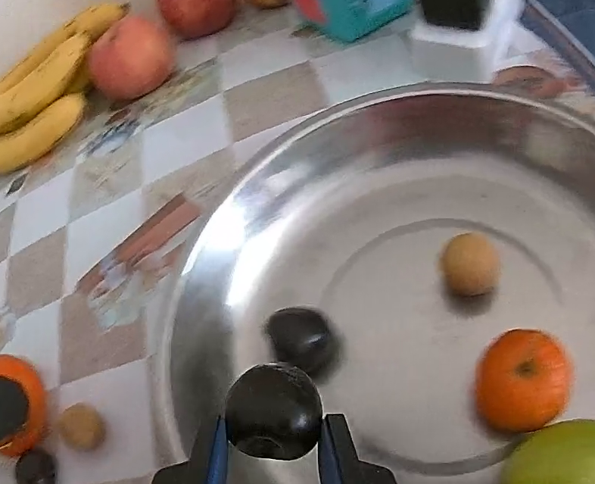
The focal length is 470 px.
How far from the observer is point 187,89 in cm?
34.6

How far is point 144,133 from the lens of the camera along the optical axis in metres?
0.33

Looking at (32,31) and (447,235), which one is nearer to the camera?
(447,235)

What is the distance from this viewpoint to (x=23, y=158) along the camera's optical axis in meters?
0.37

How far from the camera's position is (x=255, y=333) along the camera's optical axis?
210 millimetres

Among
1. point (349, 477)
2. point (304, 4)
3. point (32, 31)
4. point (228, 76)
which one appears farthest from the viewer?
point (32, 31)

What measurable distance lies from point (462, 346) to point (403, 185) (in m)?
0.09

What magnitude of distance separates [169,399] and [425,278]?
12.2 cm

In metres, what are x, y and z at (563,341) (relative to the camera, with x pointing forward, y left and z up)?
(0.166, -0.110, -0.037)

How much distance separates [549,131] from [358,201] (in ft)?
0.34

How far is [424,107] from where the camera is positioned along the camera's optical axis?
0.22 meters

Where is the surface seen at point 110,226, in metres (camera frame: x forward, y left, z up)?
(0.290, 0.123, 0.013)

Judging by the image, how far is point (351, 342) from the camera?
19.7 centimetres

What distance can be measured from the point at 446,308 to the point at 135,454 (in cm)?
16.1

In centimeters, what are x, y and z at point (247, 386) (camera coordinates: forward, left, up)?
(11.8, 1.3, -3.8)

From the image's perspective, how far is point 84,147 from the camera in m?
0.36

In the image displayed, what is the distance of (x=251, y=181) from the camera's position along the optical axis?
223 millimetres

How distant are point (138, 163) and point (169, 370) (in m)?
0.18

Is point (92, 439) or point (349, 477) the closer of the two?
point (349, 477)

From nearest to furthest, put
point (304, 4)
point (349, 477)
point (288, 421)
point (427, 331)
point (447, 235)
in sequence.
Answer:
point (349, 477) → point (288, 421) → point (427, 331) → point (447, 235) → point (304, 4)

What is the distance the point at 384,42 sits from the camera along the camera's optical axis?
0.30m

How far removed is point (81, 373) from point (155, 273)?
0.236 feet

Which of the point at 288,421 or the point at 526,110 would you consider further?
the point at 526,110
